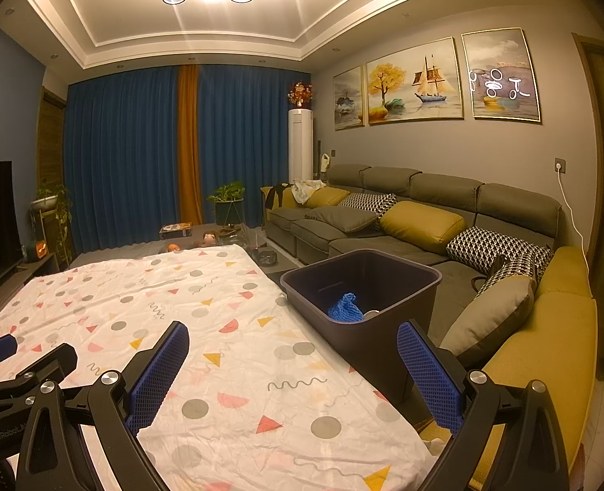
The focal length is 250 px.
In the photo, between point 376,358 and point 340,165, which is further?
point 340,165

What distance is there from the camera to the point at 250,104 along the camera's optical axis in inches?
123.39

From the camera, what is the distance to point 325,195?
267.8 centimetres

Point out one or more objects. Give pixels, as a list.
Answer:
- bin (359,290)

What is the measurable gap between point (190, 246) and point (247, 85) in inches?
108.57

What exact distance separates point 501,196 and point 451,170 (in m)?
0.597

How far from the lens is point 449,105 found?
1.626 m

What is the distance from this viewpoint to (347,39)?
85.32 inches

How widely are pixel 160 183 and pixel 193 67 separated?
5.536 ft

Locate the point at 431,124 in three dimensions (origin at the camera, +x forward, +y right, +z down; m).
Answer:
(1.854, 1.145, -1.066)

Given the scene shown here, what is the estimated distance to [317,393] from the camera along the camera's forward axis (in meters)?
0.264

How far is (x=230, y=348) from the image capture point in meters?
0.338

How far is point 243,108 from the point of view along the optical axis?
3.114 meters

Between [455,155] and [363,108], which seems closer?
[455,155]

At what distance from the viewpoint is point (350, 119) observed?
2.817 meters

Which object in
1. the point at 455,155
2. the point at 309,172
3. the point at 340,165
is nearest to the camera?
the point at 455,155

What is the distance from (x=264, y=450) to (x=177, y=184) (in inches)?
132.82

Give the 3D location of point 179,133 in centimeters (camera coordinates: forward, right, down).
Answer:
(282.1, -157.1, -147.3)
